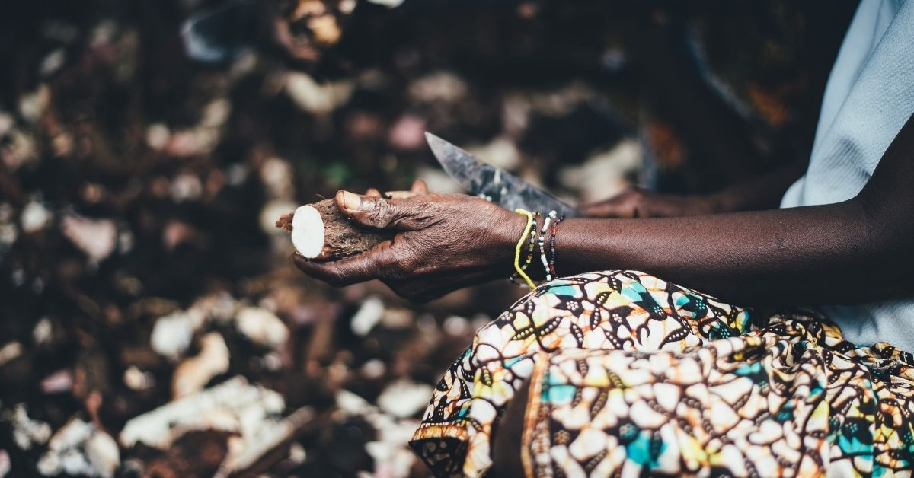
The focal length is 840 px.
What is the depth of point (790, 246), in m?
0.584
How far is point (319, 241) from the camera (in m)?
0.641
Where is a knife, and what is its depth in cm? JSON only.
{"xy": [493, 180], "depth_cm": 72.9}
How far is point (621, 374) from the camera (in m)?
0.509
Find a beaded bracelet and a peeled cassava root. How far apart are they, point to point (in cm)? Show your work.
Beaded bracelet: at (521, 246), depth ≈ 64.1 cm
Peeled cassava root: at (328, 231), depth ≈ 63.8 cm
Gap in the image plane ≈ 14.7 cm
Depth gap = 64.1 − 63.8 = 0.3 cm
Total distance = √(gap in the image plane² + depth gap²) = √(14.7² + 0.3²) = 14.7 cm
